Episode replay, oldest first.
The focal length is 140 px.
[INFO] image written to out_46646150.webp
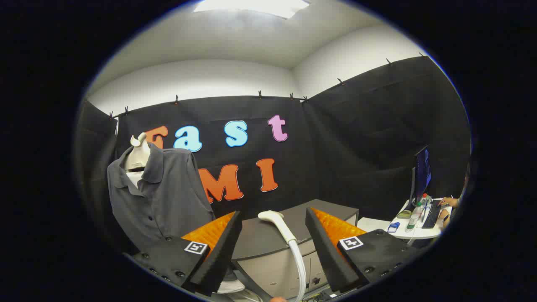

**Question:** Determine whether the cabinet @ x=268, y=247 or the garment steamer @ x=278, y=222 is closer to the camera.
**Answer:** The cabinet.

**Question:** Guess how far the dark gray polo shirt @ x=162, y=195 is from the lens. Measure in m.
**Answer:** 0.30 metres.

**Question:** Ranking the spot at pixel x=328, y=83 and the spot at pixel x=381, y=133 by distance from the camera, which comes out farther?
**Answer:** The spot at pixel x=328, y=83.

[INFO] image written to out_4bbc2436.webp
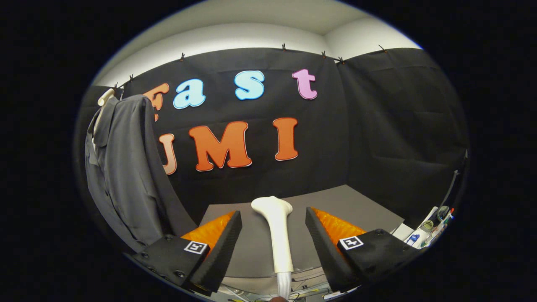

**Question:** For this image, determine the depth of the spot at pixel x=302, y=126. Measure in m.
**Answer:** 0.96 metres.

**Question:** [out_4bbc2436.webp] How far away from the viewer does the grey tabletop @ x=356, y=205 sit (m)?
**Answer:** 0.35 metres.

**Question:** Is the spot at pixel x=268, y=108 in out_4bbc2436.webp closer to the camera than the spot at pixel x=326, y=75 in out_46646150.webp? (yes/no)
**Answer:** Yes.

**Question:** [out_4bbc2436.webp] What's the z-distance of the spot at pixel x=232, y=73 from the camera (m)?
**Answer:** 0.75 metres.

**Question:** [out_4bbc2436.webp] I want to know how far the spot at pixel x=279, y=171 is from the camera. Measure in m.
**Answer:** 0.95 metres.

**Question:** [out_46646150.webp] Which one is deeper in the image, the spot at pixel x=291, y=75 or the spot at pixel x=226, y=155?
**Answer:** The spot at pixel x=291, y=75.

